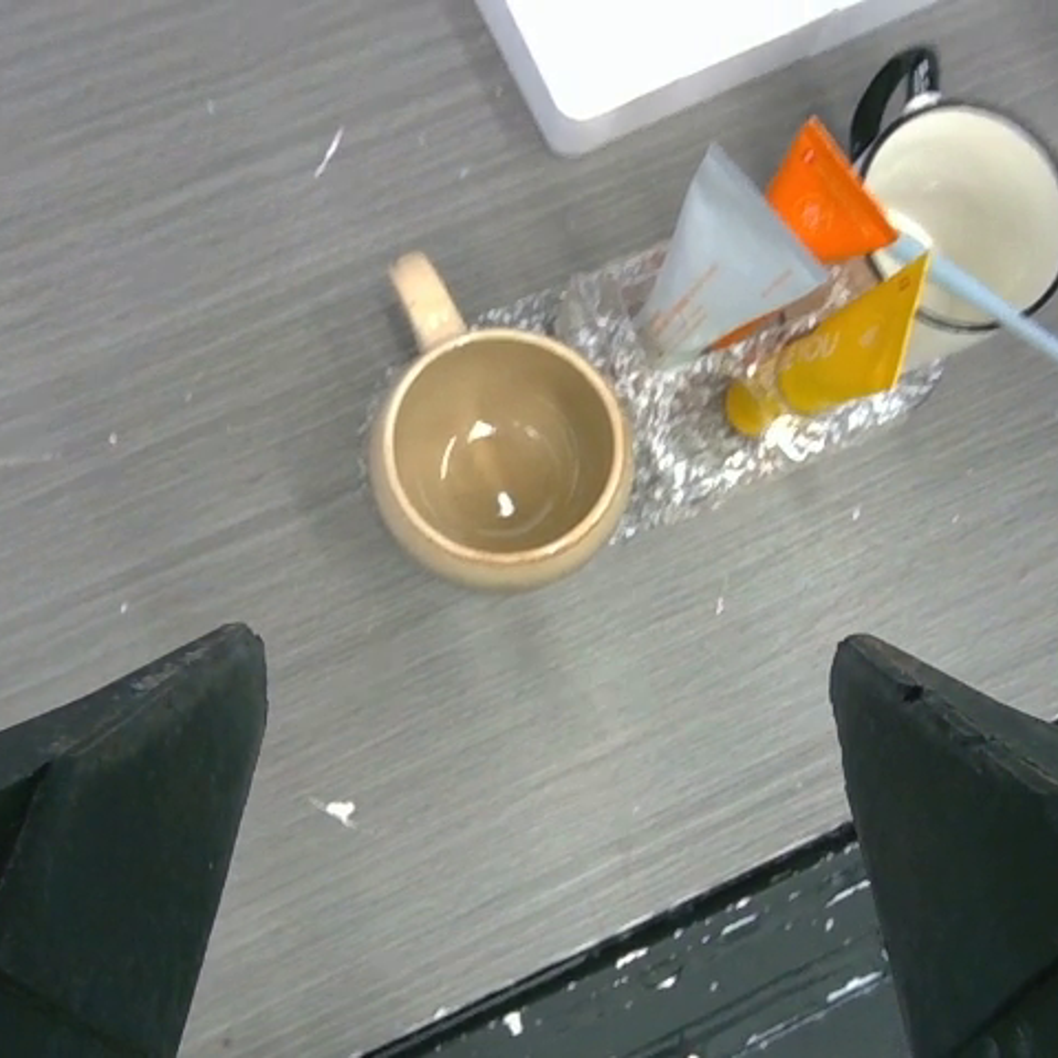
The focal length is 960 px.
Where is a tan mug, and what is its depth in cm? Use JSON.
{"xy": [499, 457], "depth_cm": 42.1}
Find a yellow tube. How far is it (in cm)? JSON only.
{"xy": [840, 349], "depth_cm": 32.6}
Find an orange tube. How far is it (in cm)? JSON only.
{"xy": [829, 195], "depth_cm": 30.4}
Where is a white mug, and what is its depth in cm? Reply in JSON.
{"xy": [977, 195], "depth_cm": 37.6}
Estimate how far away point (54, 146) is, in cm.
41.7
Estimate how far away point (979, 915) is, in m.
0.097
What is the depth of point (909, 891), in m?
0.116
